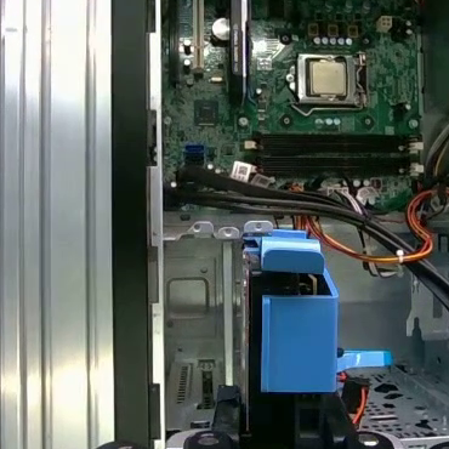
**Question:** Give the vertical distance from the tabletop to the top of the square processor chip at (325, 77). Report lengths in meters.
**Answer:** It reaches 0.020m.

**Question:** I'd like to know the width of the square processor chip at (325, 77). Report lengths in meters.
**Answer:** Best guess: 0.034m.

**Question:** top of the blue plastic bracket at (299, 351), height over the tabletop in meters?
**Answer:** It reaches 0.317m.

